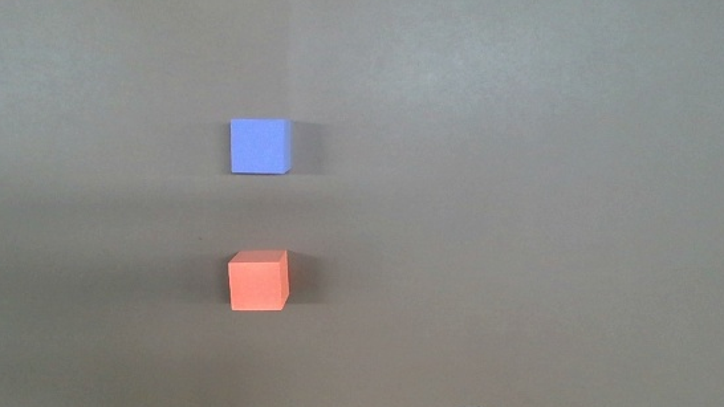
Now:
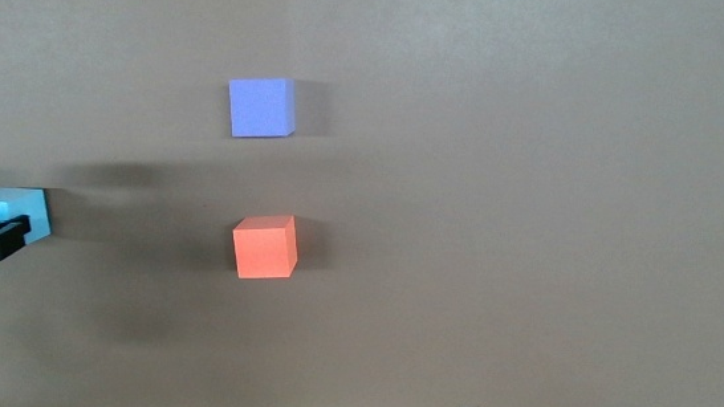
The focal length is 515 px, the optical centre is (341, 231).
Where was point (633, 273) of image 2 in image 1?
[611, 311]
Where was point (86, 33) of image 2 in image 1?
[93, 71]
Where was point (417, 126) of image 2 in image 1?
[407, 167]
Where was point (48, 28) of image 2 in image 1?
[56, 65]
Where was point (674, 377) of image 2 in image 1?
out of view
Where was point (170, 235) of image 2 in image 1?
[164, 267]
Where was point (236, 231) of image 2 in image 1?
[231, 264]
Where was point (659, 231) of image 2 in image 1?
[635, 271]
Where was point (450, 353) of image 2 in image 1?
[436, 388]
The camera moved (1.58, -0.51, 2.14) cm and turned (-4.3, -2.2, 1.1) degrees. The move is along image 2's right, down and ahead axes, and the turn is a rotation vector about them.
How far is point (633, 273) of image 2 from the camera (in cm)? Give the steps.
Same point in image 1: (611, 311)
Lens distortion: small
Without the rotation = (611, 311) rotated by (4.3, 2.2, -1.1) degrees = (635, 268)
Shift in y = 268 - 273 = -5 px, too small to triangulate
Estimated depth ≈ 63.0 cm
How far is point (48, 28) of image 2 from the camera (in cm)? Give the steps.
Same point in image 1: (56, 65)
Lens distortion: small
Without the rotation = (56, 65) rotated by (4.3, 2.2, -1.1) degrees = (71, 31)
Shift in x = 71 - 48 = 23 px
Pixels from centre = 71 - 341 = -270 px
Depth = (focal length * move right - pixels from centre * move ahead) / shift = (515 * 1.58 - (-270) * 2.14) / 23 = (813.7 - (-577.8)) / 23 = 1391.5 / 23 = 60.5 cm
